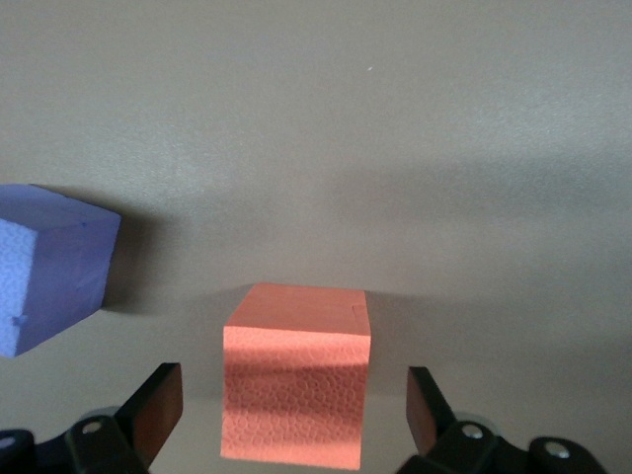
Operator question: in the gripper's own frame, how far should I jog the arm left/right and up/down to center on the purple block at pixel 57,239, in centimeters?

10.4 cm to the left, then 6.3 cm up

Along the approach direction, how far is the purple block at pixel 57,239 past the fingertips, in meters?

0.007 m

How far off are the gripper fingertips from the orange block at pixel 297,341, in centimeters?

2.6 cm

